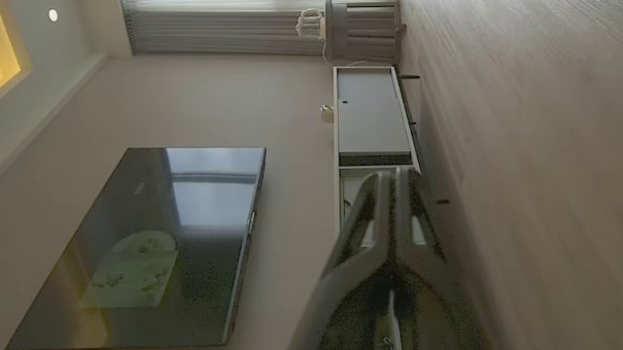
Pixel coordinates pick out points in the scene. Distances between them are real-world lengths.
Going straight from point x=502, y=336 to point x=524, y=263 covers thirty-eight centimetres.
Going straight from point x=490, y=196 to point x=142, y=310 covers one hundred thirty-three centimetres.
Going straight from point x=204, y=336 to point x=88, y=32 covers two hundred ninety-four centimetres.
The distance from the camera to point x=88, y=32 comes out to three hundred ninety-nine centimetres.
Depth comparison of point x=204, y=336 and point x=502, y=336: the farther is point x=204, y=336.
